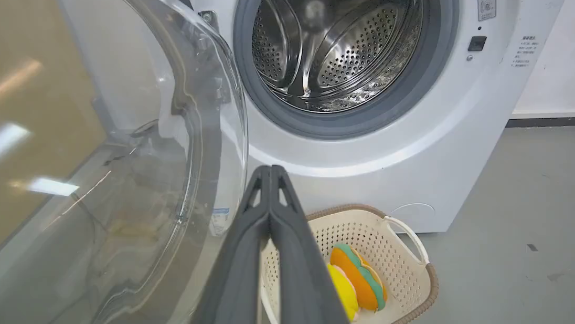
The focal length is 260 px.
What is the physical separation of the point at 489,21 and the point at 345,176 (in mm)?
336

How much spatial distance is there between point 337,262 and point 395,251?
0.12 m

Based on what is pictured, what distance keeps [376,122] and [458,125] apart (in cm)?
14.1

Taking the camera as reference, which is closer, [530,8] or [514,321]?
[530,8]

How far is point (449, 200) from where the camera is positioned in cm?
58.3

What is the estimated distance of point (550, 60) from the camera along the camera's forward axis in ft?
2.93

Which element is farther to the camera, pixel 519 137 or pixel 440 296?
pixel 519 137

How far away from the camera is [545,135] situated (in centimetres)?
101.3

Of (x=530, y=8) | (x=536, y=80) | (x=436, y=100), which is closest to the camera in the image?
(x=530, y=8)

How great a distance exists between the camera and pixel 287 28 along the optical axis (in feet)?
2.33

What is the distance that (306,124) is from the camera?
1.577 ft

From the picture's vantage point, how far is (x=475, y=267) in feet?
2.00

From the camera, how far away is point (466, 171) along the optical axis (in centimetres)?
52.7

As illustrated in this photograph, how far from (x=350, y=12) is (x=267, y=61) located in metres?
0.26

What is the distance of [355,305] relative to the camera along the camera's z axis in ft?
1.63

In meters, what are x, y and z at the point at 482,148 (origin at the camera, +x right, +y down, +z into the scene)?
(0.370, -0.025, 0.492)

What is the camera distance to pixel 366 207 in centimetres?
57.1

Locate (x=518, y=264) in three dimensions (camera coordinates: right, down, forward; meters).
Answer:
(0.547, 0.243, 0.610)

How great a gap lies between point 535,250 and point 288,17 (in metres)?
0.87

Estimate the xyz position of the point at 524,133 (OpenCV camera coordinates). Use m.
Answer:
(0.952, -0.116, 1.032)

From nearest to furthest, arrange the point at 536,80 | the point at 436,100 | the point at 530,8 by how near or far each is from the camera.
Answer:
the point at 530,8
the point at 436,100
the point at 536,80

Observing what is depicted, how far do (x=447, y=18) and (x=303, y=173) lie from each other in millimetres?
344
